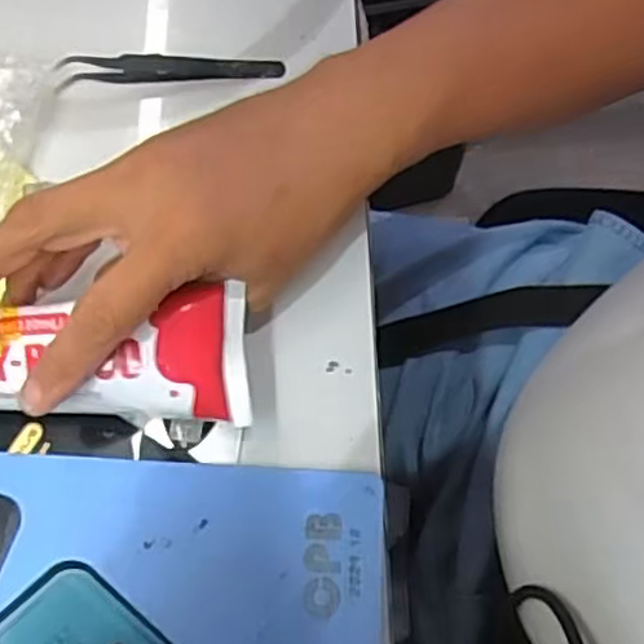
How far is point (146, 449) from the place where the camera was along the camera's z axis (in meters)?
0.34

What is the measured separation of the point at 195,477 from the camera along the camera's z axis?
12.84 inches

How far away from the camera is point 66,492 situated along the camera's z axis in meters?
0.32

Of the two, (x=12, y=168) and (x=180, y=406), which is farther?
(x=12, y=168)

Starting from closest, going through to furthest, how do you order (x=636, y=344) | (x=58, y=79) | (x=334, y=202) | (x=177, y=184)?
(x=177, y=184), (x=334, y=202), (x=636, y=344), (x=58, y=79)

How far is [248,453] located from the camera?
13.28 inches

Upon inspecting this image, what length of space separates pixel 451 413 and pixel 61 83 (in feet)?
1.00

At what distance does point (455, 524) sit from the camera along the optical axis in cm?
49.7

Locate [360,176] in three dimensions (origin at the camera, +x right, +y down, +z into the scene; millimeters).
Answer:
(15, -58, 318)

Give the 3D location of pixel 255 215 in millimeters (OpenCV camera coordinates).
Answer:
(-25, -40, 294)

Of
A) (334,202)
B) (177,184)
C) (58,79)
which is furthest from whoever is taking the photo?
(58,79)

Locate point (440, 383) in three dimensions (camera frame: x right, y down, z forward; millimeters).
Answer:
(76, 38, 530)

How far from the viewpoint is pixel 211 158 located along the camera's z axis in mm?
293

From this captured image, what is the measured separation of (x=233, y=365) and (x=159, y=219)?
70 millimetres

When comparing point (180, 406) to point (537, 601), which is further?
point (537, 601)

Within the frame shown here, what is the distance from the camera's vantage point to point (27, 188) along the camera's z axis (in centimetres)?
38.3

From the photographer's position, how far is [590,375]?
36.3 centimetres

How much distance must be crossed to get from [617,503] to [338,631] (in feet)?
0.39

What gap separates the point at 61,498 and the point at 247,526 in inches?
2.96

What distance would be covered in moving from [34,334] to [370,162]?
0.487 feet

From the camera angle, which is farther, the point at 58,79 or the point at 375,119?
the point at 58,79

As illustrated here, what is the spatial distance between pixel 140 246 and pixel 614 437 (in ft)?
0.67

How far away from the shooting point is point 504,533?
1.287ft
